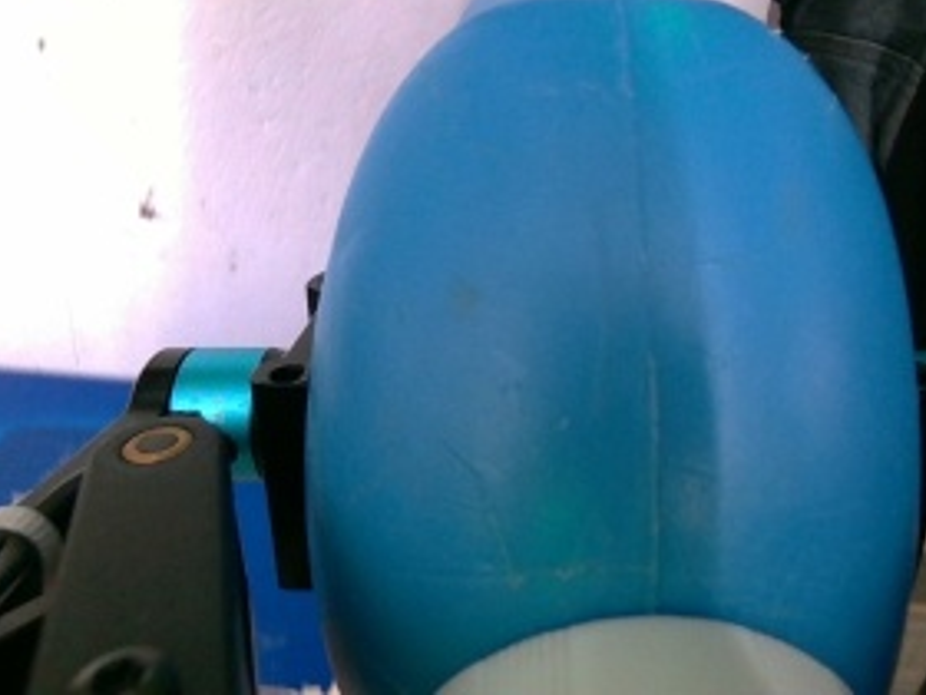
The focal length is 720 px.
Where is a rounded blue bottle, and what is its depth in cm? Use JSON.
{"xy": [613, 415], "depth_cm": 6.2}
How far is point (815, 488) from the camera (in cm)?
6.2
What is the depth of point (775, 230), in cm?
6.7
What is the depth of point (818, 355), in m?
0.064
